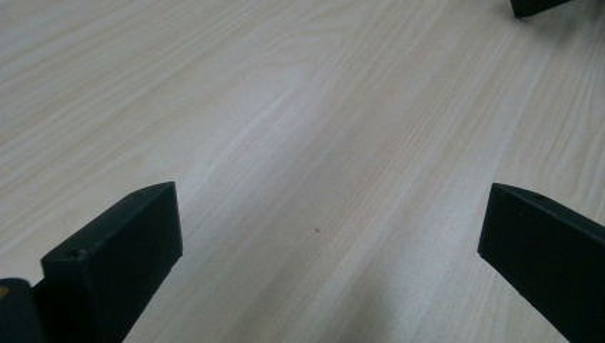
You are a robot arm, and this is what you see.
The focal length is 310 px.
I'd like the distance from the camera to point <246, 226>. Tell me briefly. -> It's roughly 14.5 cm from the lens.
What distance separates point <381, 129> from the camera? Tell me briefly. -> Somewhere near 17.7 cm.
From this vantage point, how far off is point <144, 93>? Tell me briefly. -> About 17.9 cm from the camera.
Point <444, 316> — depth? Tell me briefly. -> Around 13.1 cm.
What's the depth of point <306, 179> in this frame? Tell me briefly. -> 15.9 cm, roughly.
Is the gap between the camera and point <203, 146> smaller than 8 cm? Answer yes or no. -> No
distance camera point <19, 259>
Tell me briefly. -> It's about 13.1 cm away.
